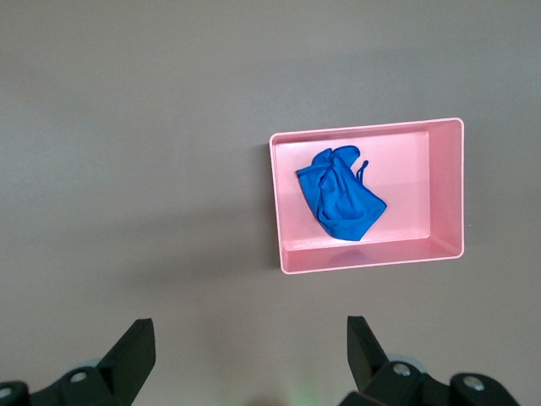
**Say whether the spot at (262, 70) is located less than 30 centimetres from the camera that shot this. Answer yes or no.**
no

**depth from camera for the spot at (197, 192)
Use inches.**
The camera is separated from the spot at (197, 192) by 25.4 inches.

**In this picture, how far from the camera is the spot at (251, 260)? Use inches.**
Looking through the camera, the spot at (251, 260) is about 26.3 inches away.

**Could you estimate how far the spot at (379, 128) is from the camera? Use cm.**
From where the picture was taken, the spot at (379, 128) is about 55.3 centimetres away.

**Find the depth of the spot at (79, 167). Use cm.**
The estimated depth of the spot at (79, 167) from the camera is 63.5 centimetres.

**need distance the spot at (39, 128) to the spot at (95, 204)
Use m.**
distance from the spot at (39, 128) to the spot at (95, 204) is roughly 0.175 metres

